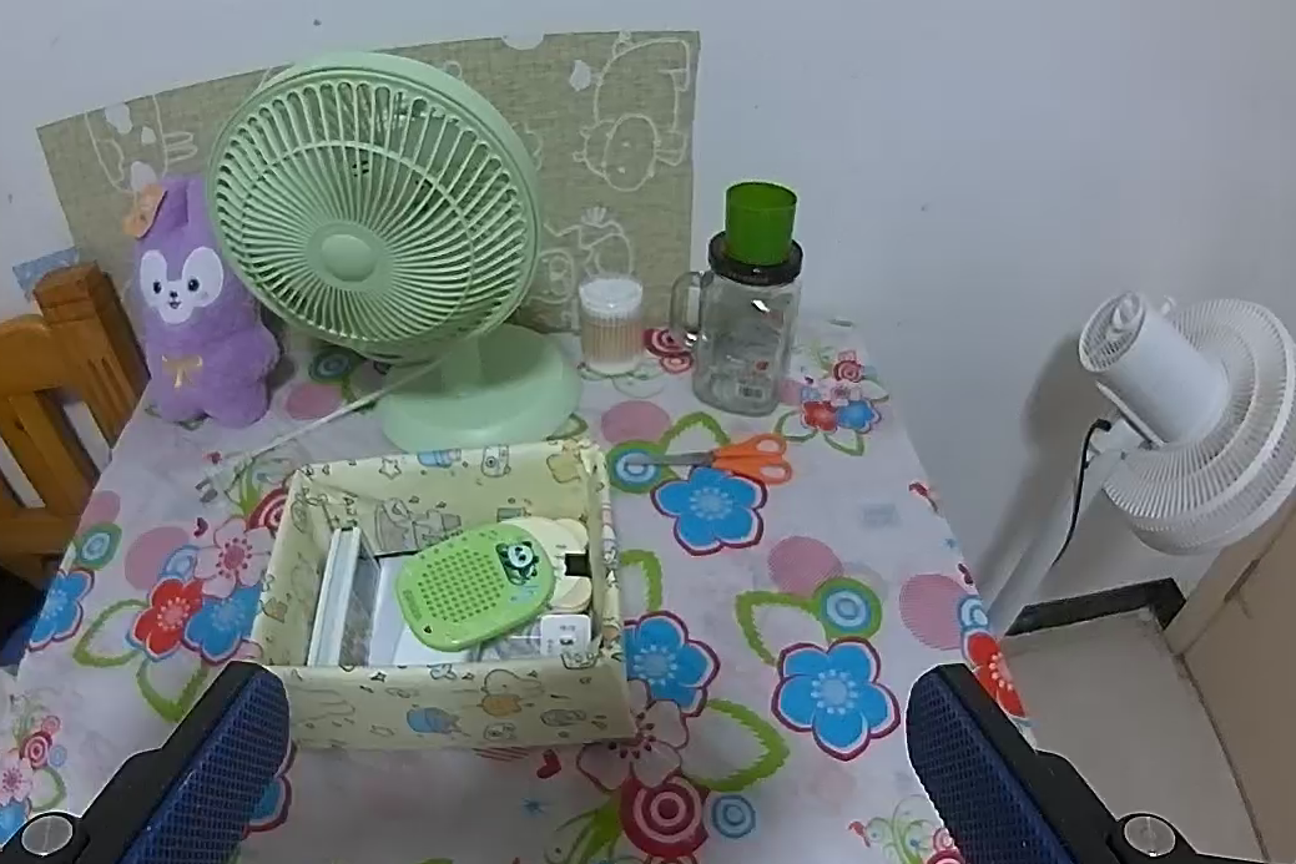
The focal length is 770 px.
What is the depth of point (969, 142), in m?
0.616
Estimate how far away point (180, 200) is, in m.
0.569
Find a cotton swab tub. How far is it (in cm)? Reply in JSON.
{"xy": [613, 323], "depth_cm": 63.6}
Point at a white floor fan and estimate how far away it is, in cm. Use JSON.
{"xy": [1200, 413], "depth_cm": 59.2}
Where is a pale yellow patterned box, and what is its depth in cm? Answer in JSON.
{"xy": [453, 712], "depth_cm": 38.1}
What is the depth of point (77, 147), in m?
0.545
